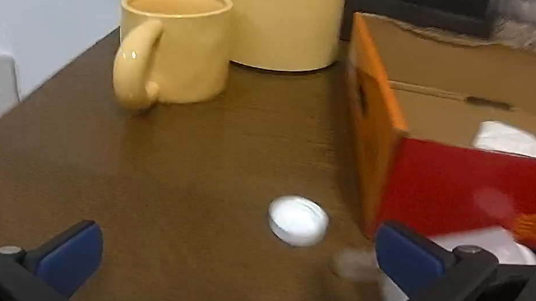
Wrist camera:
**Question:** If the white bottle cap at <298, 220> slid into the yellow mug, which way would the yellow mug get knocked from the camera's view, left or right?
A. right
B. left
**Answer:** B

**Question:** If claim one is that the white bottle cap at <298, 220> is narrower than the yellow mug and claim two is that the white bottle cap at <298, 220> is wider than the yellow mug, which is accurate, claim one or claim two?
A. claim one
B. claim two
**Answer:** A

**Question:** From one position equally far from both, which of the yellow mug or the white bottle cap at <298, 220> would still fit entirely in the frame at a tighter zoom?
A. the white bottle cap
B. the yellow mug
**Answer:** A

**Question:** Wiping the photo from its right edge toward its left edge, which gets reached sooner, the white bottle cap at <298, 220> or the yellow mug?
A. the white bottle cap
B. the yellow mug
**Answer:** A

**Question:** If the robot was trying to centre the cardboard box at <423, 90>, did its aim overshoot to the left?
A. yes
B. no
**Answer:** A

